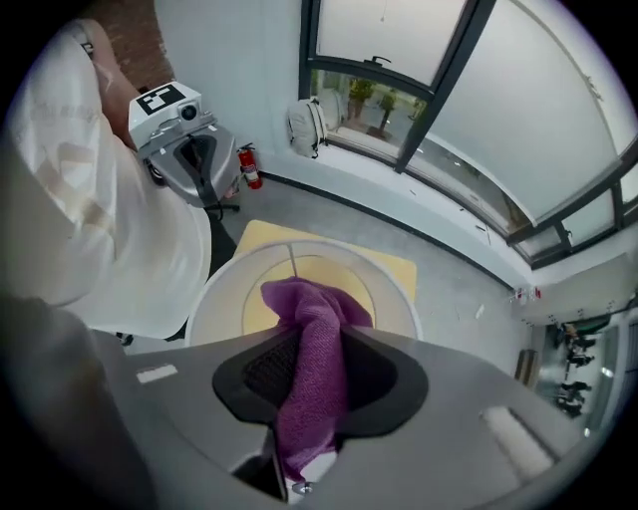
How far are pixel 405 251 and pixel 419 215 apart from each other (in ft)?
1.176

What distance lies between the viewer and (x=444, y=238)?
1246mm

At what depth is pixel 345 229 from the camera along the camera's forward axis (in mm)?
1359

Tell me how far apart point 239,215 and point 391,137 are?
1.529 metres

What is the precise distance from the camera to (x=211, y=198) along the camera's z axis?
11.6 centimetres

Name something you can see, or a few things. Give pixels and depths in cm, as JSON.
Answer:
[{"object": "cloth", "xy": [317, 359], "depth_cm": 7.9}]

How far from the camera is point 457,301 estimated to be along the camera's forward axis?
3.919 feet

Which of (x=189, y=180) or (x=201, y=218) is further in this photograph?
(x=201, y=218)

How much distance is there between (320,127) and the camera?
3.030ft

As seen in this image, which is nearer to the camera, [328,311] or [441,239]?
[328,311]

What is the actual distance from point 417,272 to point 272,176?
1.726 metres

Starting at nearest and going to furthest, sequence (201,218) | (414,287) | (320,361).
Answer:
(320,361), (201,218), (414,287)

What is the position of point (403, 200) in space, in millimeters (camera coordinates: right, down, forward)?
(671, -415, 1114)

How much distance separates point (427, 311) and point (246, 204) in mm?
1995

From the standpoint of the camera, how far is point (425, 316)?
1.137m

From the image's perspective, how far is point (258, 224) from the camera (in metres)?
0.495

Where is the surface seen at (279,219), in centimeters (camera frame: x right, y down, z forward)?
(-38.5, -29.3, 134.9)

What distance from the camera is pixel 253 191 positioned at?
1433mm
